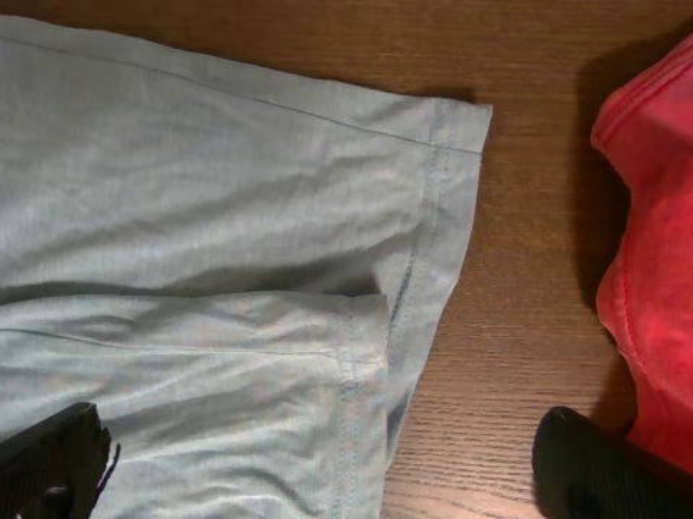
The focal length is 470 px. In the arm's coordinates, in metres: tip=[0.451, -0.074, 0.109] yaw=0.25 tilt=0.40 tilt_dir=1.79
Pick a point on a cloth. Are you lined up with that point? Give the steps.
Cloth: pixel (168, 221)
Where the gripper would land: (316, 331)
Error right in the image ≈ -0.066 m
Error up in the image ≈ 0.047 m
Image right, in the arm's axes = (cos(yaw), sin(yaw)) = (cos(0.25), sin(0.25)) = (0.969, 0.247)
Image up, in the arm's axes = (-sin(yaw), cos(yaw)) = (-0.247, 0.969)
Move = error right × image right + error up × image up = -0.066 × (0.969, 0.247) + 0.047 × (-0.247, 0.969) = (-0.076, 0.029) m
Goal = tip + move = (0.451, -0.074) + (-0.076, 0.029) = (0.375, -0.045) m
Length of the move = √((-0.076)² + 0.029²) = 0.081 m
Lined up (within 0.02 m)? 0.081 ≥ 0.02, so no
